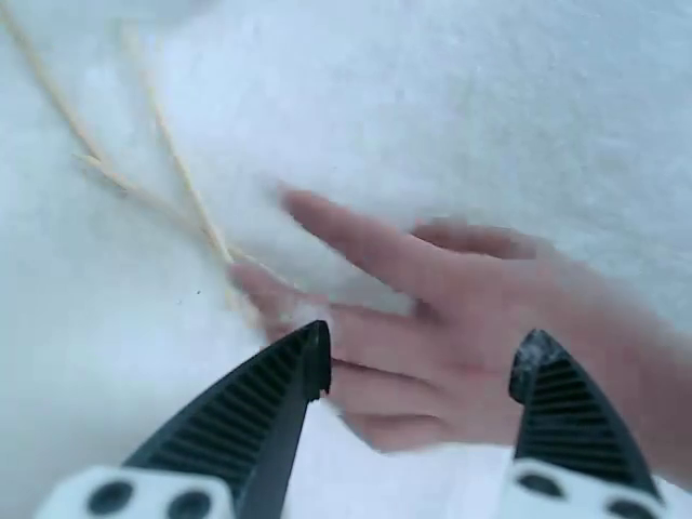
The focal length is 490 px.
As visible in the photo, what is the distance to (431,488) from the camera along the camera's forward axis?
248 mm

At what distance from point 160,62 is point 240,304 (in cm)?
13.6

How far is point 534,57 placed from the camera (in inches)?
11.53

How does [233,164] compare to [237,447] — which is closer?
[237,447]

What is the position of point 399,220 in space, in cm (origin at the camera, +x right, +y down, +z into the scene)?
(2.3, -2.2, 26.8)

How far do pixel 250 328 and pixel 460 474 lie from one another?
132 mm

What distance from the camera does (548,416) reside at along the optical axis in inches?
3.67

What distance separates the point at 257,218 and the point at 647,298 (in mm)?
226

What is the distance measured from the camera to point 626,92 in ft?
0.981

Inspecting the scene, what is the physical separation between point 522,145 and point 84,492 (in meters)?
0.272

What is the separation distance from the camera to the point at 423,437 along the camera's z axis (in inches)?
7.58

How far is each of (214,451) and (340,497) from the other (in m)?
0.176

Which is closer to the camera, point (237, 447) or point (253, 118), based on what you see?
point (237, 447)

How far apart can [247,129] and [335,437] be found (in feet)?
0.551

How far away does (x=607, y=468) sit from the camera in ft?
0.258

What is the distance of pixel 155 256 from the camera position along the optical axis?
248mm

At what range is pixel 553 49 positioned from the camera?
29.5 cm

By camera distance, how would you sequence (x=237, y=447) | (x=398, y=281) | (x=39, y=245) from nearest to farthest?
(x=237, y=447) < (x=398, y=281) < (x=39, y=245)

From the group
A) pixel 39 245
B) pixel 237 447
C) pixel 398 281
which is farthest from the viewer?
pixel 39 245

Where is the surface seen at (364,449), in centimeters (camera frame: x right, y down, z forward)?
(0.4, 9.5, 24.5)

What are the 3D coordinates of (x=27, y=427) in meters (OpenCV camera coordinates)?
(-0.155, 0.079, 0.229)

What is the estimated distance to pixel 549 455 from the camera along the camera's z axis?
0.083m
